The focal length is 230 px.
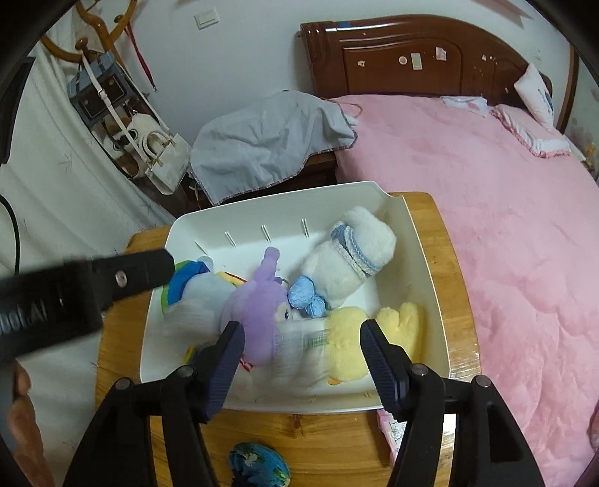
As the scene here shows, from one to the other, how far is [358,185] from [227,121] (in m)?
0.67

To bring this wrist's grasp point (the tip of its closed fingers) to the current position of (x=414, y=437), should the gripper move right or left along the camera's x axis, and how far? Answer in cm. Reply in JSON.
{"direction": "right", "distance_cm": 3.0}

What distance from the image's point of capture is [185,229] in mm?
307

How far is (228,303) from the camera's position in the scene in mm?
206

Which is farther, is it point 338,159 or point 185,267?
point 338,159

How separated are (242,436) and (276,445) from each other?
4.4cm

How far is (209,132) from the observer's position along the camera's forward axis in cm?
67.7

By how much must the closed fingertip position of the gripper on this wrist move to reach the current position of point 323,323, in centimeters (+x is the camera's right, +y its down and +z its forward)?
(2.0, 2.2, 9.6)

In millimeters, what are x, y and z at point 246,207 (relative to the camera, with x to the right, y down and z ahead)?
(-72, -74, 290)

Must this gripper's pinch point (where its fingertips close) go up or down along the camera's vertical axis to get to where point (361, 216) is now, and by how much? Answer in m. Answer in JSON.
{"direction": "up", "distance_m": 0.090}

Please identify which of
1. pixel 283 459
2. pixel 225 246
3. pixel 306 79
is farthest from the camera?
pixel 306 79

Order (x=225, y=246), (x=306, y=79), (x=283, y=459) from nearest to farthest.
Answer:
1. (x=283, y=459)
2. (x=225, y=246)
3. (x=306, y=79)

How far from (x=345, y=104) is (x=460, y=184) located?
0.52 metres

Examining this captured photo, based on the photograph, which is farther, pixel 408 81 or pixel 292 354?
pixel 408 81

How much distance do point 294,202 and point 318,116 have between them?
492 mm

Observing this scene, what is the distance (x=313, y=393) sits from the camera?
0.765 ft

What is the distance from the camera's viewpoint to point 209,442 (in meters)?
0.22

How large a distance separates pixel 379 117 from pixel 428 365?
800 mm

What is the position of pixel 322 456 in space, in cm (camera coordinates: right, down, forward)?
(2.3, 21.6, 19.3)

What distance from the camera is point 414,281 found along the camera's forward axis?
21.7cm

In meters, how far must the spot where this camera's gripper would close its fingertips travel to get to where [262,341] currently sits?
0.09

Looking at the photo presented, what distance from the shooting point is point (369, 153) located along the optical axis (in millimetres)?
579

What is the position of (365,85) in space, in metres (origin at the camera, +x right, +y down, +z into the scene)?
(0.265, -0.751, 0.733)

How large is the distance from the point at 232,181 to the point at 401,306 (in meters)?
0.65

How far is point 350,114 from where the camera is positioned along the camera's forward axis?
689 mm

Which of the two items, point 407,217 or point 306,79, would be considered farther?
point 306,79

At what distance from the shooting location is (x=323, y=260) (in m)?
0.25
